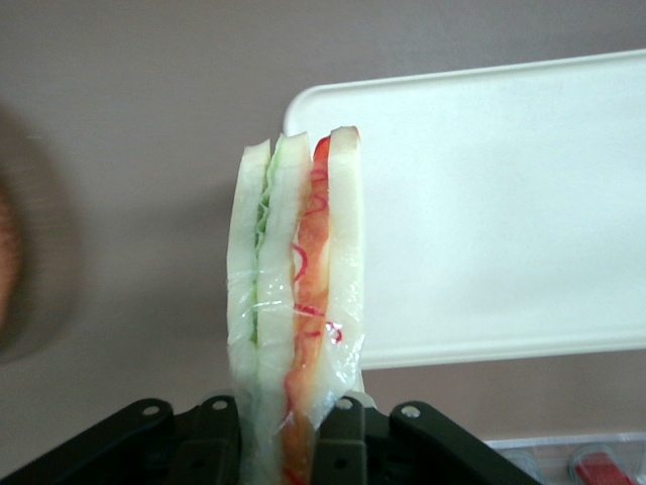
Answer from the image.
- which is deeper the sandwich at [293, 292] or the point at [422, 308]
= point at [422, 308]
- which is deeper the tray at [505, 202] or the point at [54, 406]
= point at [54, 406]
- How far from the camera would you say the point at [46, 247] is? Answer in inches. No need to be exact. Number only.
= 15
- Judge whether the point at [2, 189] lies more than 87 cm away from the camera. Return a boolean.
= false
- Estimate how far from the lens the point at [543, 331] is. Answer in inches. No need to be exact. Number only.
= 15
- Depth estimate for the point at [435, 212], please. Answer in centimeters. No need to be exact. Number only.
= 35
